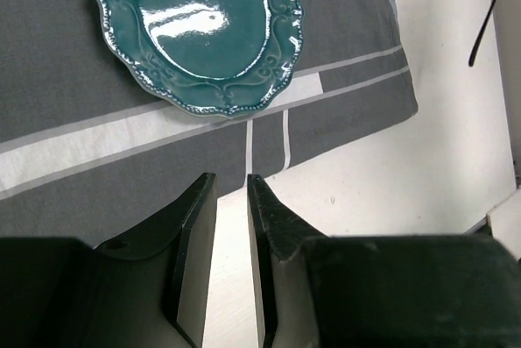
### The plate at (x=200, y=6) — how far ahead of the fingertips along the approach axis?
Around 21.4 centimetres to go.

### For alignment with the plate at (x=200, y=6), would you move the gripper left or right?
Hmm, left.

